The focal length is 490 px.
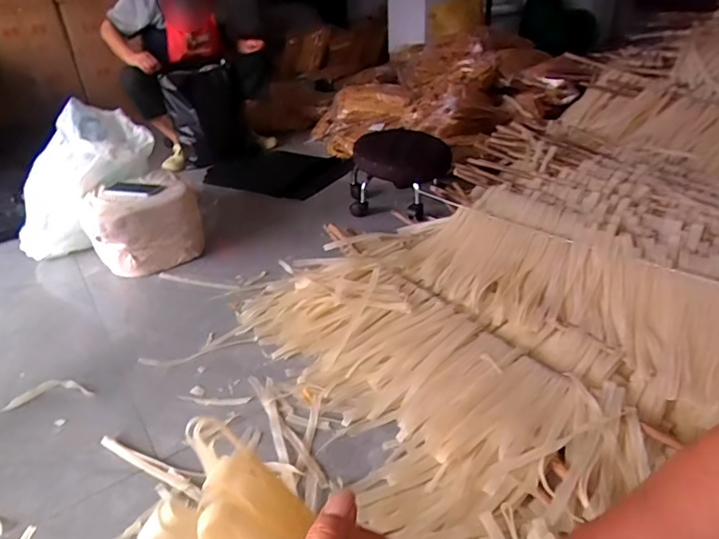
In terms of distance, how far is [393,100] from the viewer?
7.842ft

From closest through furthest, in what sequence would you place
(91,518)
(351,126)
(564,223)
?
1. (91,518)
2. (564,223)
3. (351,126)

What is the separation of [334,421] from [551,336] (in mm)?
468

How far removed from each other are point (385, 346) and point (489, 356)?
212mm

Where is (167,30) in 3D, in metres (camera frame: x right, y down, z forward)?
(-0.855, -1.065, 2.180)

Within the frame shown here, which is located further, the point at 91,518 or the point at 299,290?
the point at 299,290

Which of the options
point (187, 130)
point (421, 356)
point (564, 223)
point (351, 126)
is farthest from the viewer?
point (351, 126)

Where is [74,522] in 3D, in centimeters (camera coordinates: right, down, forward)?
(-46.1, 41.0, 79.3)

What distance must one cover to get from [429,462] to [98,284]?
3.696ft

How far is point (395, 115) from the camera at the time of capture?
2262 mm

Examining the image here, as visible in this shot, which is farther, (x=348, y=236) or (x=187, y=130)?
(x=187, y=130)

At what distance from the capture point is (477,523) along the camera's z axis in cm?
71.5

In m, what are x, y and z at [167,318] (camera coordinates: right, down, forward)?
(-0.546, 0.139, 1.391)

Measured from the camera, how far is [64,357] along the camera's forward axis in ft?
3.667

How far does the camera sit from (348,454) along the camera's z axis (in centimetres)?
88.5

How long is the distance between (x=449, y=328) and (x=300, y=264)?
0.459m

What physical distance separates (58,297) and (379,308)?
1084 millimetres

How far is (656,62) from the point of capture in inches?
68.20

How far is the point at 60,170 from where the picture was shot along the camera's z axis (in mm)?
1476

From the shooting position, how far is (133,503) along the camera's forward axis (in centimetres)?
80.7

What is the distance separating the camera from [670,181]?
1.219m

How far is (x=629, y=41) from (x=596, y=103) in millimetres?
283

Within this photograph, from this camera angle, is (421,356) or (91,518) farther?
(421,356)
